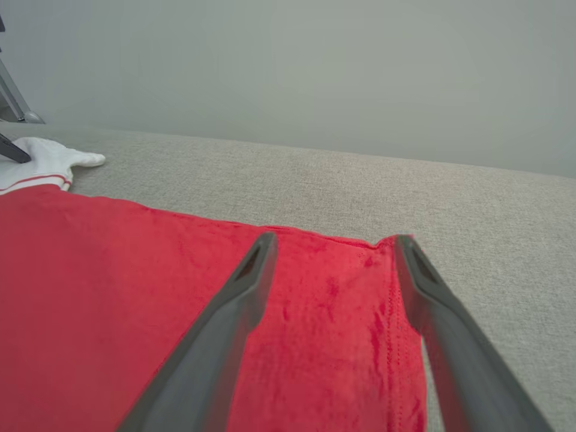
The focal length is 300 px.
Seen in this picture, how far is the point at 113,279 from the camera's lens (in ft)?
0.58

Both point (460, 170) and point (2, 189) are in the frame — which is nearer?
point (2, 189)

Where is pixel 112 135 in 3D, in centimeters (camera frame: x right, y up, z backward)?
(-18.1, 8.3, -32.6)

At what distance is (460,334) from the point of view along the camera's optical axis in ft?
0.21

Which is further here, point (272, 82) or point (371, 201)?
point (272, 82)

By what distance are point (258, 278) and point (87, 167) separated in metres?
0.25

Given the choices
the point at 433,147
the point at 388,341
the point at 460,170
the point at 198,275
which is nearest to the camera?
the point at 388,341

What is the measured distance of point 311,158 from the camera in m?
0.29

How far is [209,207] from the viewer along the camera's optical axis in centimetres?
22.3

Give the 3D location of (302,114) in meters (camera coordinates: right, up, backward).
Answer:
(0.024, 0.165, -0.478)

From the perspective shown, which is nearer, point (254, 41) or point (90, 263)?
point (90, 263)

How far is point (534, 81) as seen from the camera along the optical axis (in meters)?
0.35

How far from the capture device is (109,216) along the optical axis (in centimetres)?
21.6

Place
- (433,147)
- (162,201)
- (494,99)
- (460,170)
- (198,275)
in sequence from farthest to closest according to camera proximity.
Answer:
(433,147) > (494,99) > (460,170) > (162,201) > (198,275)

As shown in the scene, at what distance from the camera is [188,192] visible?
0.24m

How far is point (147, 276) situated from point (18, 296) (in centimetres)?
6.7

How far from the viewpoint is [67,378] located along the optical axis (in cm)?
13.9

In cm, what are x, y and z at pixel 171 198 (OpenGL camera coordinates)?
(-8.6, 1.3, -23.2)

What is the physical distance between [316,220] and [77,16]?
0.54 meters

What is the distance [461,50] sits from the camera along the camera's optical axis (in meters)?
0.35

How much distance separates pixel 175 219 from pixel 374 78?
343 millimetres

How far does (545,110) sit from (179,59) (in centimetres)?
54.9

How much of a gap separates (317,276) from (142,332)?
0.310ft
